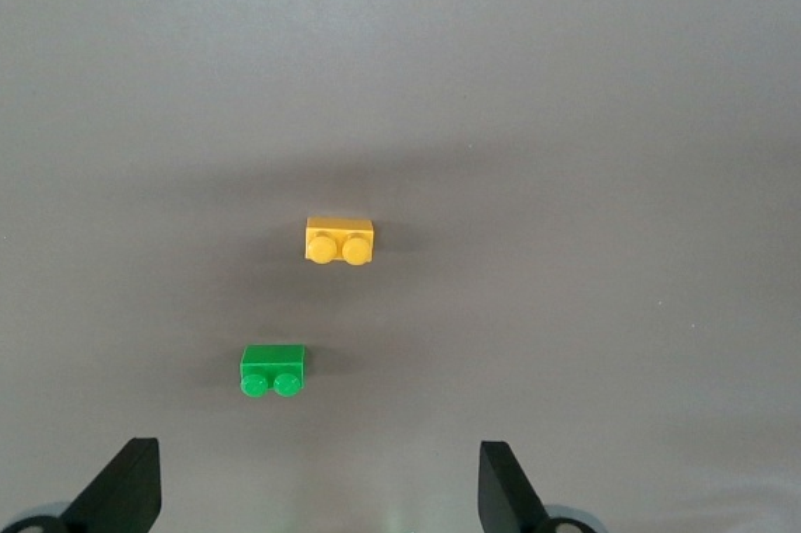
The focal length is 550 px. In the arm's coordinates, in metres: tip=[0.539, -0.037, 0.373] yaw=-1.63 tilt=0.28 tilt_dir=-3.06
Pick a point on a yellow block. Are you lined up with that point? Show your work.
Yellow block: at (334, 239)
Going straight down, the gripper lands at: (328, 171)
Error right in the picture: about 0.004 m
Error up in the picture: about -0.054 m
Picture right, in the arm's axes = (cos(yaw), sin(yaw)) = (cos(-1.63), sin(-1.63)) = (-0.059, -0.998)
Picture up, in the arm's axes = (-sin(yaw), cos(yaw)) = (0.998, -0.059)
Move = error right * picture right + error up * picture up = 0.004 * (-0.059, -0.998) + (-0.054) * (0.998, -0.059) = (-0.054, -0.001) m
New position = tip + move = (0.539, -0.037) + (-0.054, -0.001) = (0.485, -0.038) m
Length of the move = sqrt((-0.054)^2 + (-0.001)^2) = 0.054 m
Lined up (within 0.02 m)? 0.054 >= 0.02, so no
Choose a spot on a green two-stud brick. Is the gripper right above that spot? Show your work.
Green two-stud brick: at (270, 368)
Going straight down, the gripper lands at: (328, 171)
Error right in the picture: about -0.066 m
Error up in the picture: about -0.188 m
Picture right, in the arm's axes = (cos(yaw), sin(yaw)) = (cos(-1.63), sin(-1.63)) = (-0.059, -0.998)
Picture up, in the arm's axes = (-sin(yaw), cos(yaw)) = (0.998, -0.059)
Move = error right * picture right + error up * picture up = -0.066 * (-0.059, -0.998) + (-0.188) * (0.998, -0.059) = (-0.184, 0.077) m
New position = tip + move = (0.539, -0.037) + (-0.184, 0.077) = (0.355, 0.040) m
Length of the move = sqrt((-0.184)^2 + 0.077^2) = 0.199 m
Lined up (within 0.02 m)? 0.199 >= 0.02, so no
